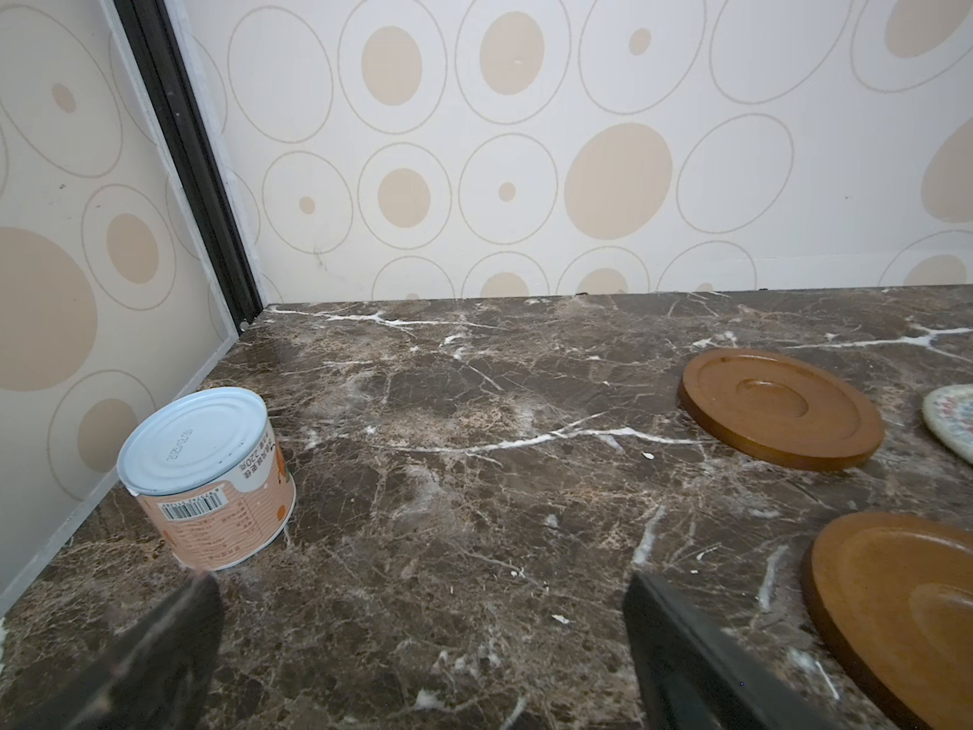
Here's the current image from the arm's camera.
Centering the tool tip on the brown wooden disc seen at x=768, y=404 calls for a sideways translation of 0.24 meters right.
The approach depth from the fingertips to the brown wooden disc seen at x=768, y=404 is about 0.18 meters.
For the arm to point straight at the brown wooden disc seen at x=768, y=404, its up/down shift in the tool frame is 0.06 meters down.
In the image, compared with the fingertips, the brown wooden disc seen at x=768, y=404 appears higher.
